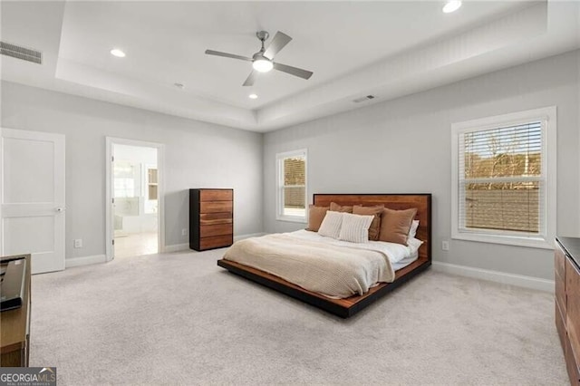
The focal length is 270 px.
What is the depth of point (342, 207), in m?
4.623
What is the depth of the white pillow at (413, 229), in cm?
389.2
